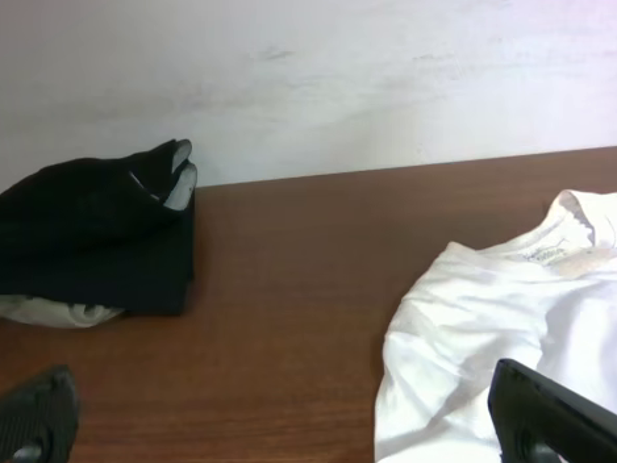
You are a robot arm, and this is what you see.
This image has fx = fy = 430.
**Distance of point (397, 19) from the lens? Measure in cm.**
Looks like 52.8 cm.

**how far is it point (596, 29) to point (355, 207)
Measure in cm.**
Approximately 36.5 cm.

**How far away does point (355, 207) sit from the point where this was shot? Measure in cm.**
Close to 53.0 cm.

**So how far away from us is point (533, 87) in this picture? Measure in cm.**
57.0 cm from the camera.

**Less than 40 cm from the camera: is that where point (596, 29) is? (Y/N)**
N

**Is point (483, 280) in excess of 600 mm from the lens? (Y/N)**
N

